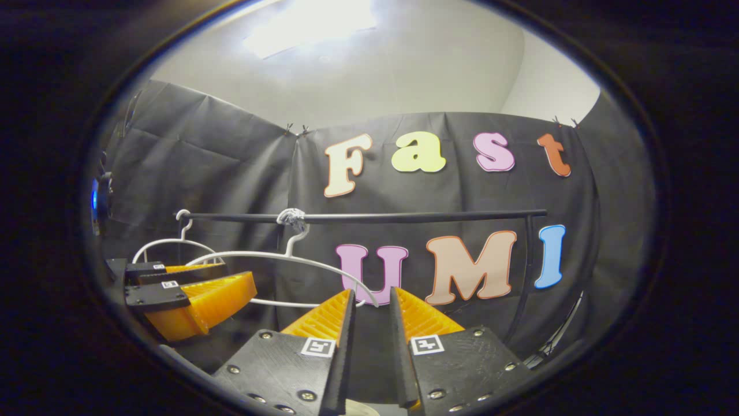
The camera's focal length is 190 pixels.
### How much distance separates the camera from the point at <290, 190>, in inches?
35.7

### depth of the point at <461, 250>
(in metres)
0.575

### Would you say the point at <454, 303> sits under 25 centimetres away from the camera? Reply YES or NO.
NO.

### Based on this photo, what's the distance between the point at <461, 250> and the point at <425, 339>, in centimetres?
59.3

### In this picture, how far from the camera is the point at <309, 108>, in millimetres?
1081

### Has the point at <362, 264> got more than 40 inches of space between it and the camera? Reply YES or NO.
NO.

